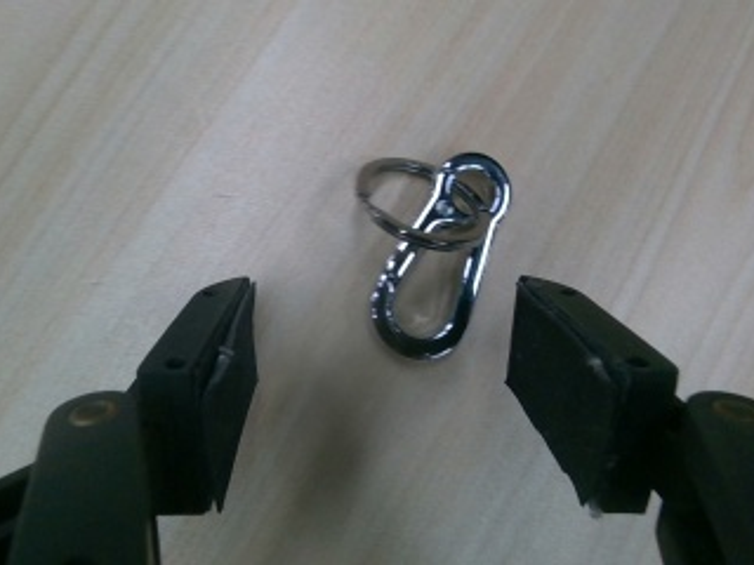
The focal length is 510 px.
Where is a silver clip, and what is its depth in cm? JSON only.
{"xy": [451, 229], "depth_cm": 11.9}
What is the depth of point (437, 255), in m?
0.122
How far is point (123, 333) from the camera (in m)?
0.114
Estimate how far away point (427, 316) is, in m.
0.121
